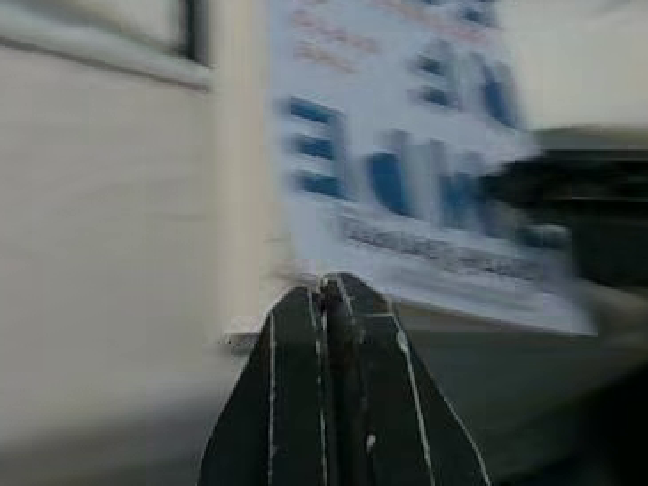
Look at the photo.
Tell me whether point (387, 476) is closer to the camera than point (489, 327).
Yep.
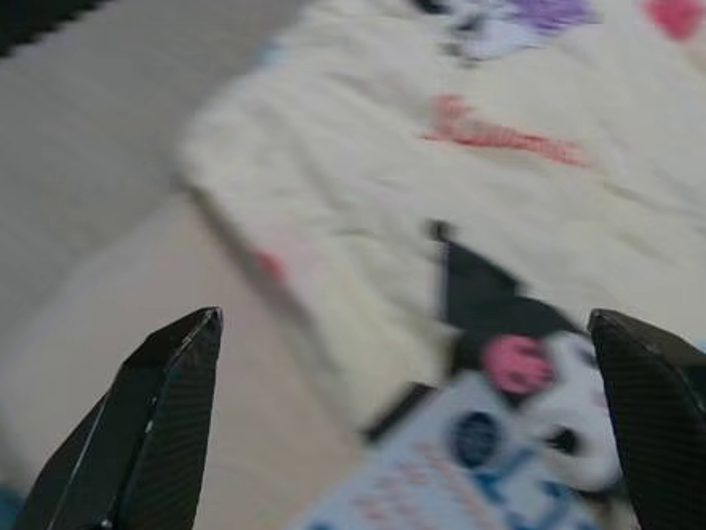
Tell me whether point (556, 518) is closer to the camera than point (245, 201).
Yep.
